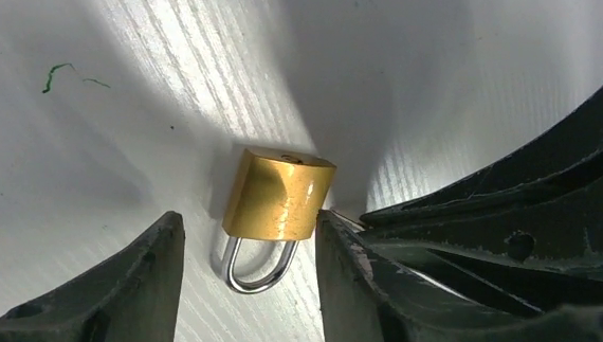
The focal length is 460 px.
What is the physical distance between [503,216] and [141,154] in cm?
11.1

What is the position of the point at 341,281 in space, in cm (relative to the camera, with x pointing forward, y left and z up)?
(10.5, -0.9, -2.5)

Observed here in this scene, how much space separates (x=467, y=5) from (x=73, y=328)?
184mm

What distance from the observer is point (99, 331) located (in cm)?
6.5

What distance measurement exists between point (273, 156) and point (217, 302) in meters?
0.066

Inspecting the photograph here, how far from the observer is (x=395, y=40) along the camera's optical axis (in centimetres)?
17.7

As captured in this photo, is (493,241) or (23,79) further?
(493,241)

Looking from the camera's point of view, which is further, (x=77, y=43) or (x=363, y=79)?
(x=363, y=79)

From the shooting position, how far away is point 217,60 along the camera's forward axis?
0.143 metres

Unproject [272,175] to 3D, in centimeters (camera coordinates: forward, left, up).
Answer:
(15.8, 1.0, -0.1)

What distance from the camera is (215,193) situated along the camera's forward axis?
0.161 meters

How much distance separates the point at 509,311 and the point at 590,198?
7.3 cm

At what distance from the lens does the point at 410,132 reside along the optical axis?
20.0 cm

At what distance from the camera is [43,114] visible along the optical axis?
0.401 ft

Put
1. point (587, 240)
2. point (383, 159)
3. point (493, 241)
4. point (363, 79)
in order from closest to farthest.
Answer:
point (587, 240), point (493, 241), point (363, 79), point (383, 159)

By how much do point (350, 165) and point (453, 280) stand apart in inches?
2.29

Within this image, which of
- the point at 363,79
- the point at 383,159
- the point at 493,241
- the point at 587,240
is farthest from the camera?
the point at 383,159

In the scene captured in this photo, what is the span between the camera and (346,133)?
0.597ft

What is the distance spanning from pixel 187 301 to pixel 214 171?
54 mm

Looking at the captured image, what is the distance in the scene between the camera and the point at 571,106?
25.3cm

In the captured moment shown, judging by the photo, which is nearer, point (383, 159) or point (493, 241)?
point (493, 241)

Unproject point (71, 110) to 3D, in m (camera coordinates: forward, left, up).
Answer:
(0.126, 0.067, 0.017)

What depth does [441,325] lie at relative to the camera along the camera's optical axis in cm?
6.3
